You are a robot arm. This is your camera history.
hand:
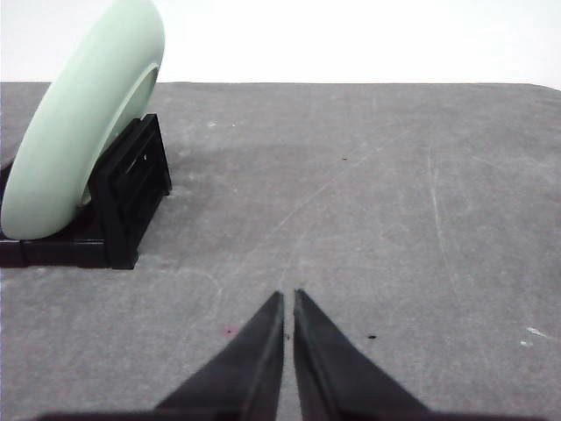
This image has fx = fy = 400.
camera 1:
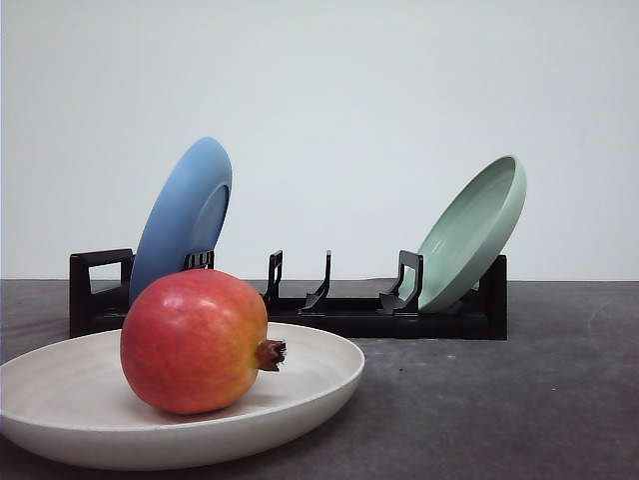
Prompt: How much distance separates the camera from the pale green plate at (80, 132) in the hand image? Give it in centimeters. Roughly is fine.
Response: 22 cm

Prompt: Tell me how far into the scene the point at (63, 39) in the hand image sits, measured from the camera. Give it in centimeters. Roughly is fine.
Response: 65 cm

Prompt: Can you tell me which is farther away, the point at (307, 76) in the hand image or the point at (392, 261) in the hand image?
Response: The point at (307, 76) in the hand image

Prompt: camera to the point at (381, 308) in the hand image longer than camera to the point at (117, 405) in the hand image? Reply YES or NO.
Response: YES

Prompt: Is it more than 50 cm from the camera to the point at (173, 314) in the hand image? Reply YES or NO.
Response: NO

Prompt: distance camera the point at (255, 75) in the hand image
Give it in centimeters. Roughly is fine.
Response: 68 cm

